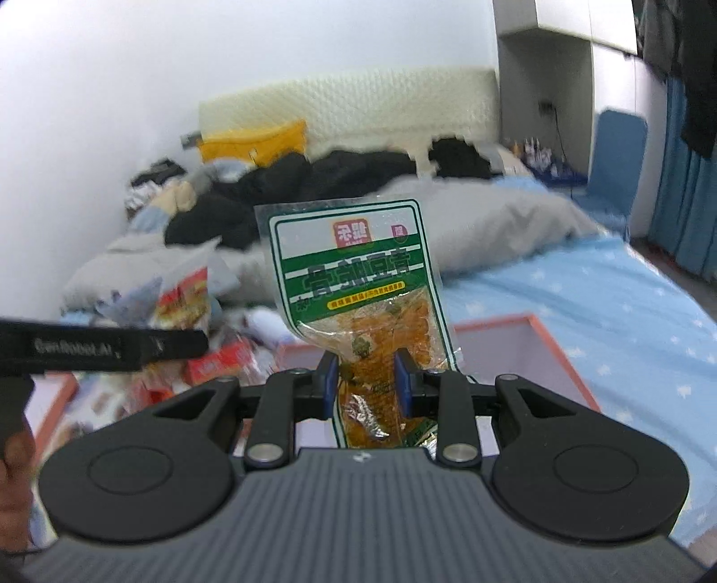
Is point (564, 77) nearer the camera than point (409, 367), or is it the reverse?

Point (409, 367).

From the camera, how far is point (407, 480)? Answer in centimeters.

Approx. 5 cm.

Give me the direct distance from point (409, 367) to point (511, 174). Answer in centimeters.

Approx. 151 cm.

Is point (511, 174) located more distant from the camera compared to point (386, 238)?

Yes.

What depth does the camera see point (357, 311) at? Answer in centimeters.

Approx. 14 cm.

